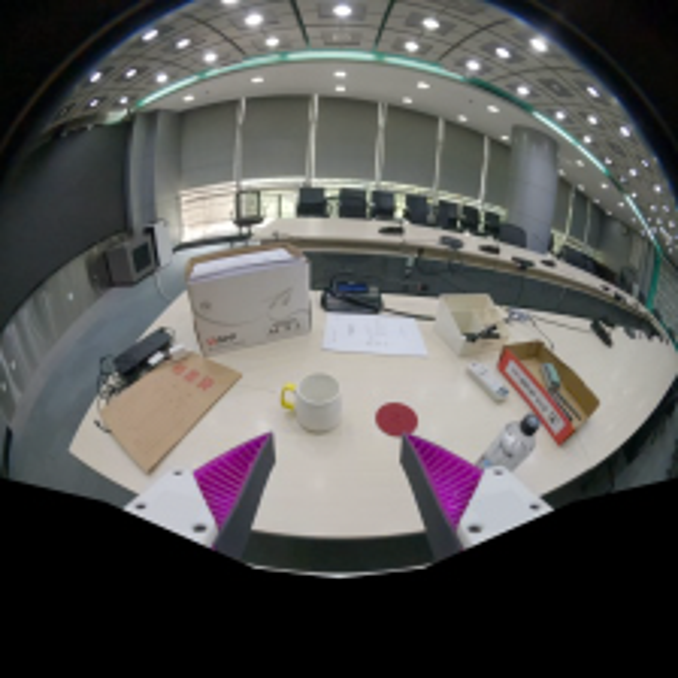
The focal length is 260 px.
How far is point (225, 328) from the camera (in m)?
0.640
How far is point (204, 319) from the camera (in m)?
0.598
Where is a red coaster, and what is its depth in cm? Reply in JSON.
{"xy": [398, 419], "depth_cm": 52.8}
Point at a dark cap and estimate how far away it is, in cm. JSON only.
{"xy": [531, 425], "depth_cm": 28.1}
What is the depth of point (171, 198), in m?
3.584
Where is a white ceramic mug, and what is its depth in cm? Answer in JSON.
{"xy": [316, 407], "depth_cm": 45.4}
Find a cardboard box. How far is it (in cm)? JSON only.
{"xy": [458, 313], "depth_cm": 76.9}
